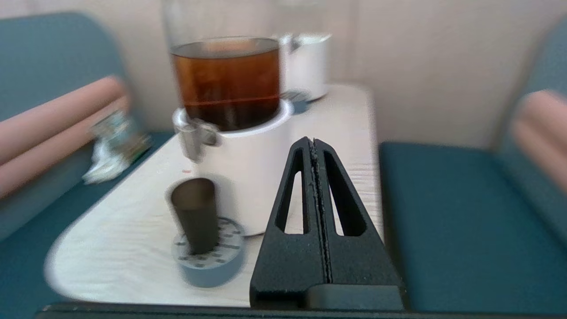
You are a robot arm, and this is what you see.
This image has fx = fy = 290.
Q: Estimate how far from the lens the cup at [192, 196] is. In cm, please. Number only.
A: 47.6
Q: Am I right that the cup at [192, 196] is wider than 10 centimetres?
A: no
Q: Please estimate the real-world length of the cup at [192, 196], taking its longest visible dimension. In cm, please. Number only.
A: 12.7
